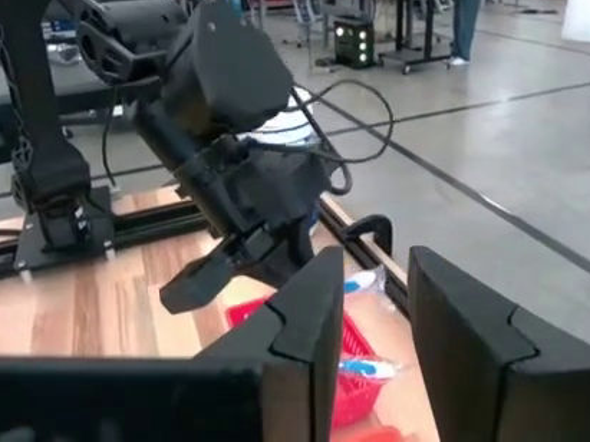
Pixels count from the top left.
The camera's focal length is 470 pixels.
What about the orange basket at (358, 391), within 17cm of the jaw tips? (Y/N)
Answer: N
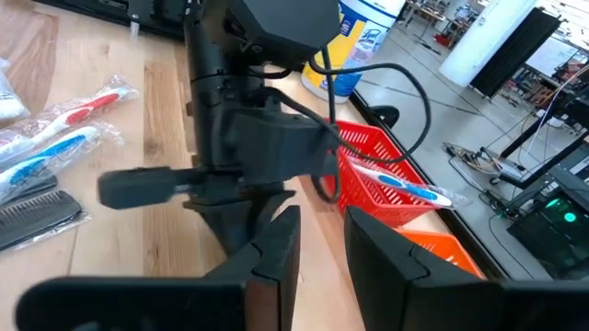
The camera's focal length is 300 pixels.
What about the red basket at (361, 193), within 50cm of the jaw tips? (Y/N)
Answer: Y
